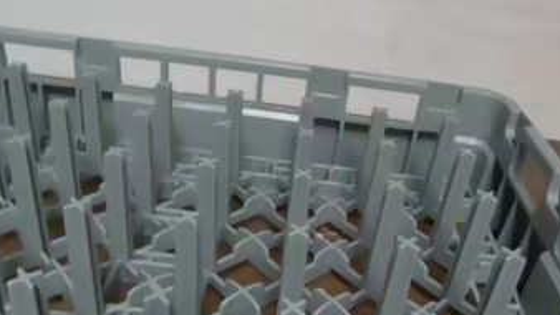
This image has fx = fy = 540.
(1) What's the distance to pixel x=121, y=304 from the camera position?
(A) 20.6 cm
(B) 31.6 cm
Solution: B
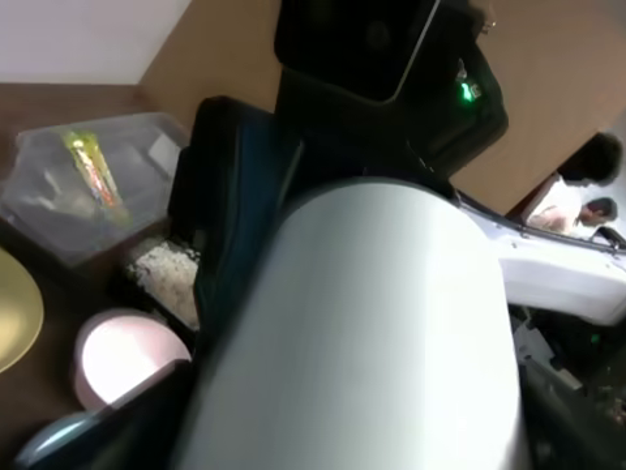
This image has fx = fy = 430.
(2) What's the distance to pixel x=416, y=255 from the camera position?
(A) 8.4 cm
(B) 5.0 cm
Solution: A
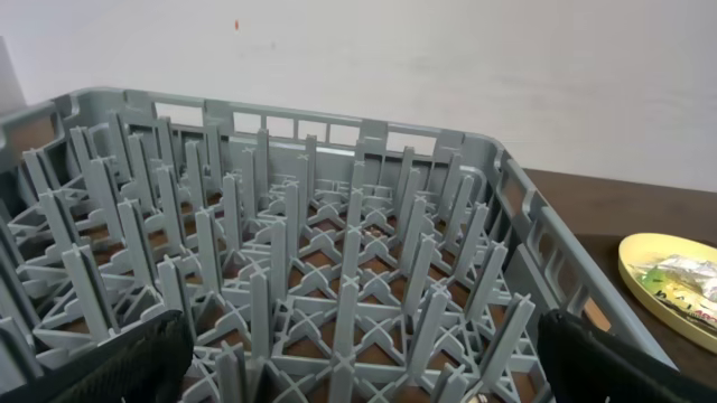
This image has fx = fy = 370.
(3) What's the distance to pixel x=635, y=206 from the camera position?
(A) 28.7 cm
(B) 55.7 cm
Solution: B
